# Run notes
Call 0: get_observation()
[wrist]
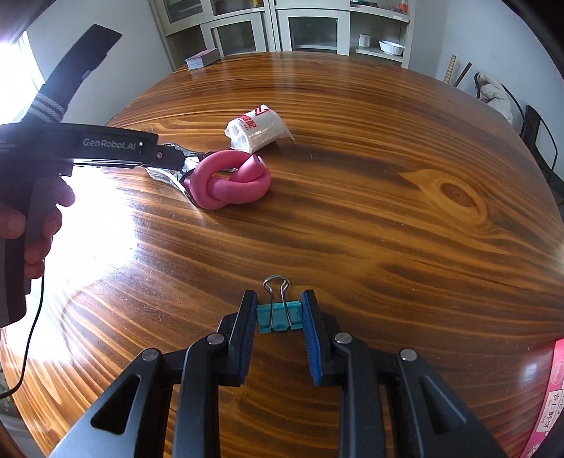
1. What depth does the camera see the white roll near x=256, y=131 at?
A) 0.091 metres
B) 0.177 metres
B
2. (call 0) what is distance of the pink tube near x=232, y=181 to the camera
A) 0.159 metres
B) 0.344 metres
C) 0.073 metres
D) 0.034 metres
A
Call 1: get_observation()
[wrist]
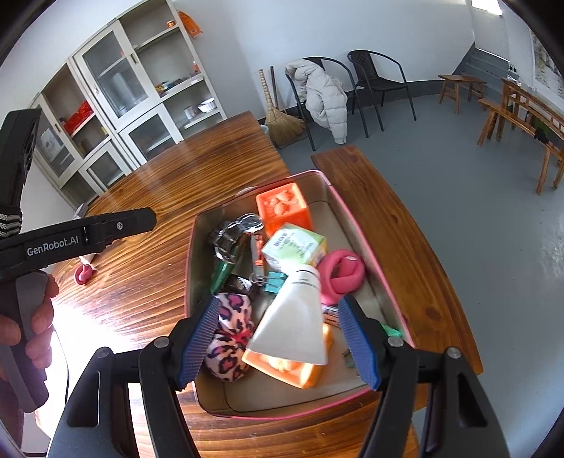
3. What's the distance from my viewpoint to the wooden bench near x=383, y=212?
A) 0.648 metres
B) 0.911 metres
A
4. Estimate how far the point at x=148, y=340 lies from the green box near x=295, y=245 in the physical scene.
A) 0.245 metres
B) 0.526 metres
A
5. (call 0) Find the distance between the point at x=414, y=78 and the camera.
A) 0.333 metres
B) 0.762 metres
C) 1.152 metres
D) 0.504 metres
A
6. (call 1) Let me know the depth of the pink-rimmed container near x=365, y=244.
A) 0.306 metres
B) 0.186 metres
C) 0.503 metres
B
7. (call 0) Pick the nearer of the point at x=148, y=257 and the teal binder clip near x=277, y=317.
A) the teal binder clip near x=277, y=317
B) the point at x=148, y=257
A
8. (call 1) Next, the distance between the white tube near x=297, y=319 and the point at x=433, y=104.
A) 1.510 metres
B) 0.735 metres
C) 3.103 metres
C
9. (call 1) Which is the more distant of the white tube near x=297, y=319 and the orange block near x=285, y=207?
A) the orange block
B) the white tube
A
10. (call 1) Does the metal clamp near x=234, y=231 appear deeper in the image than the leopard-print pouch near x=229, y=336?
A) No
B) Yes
B
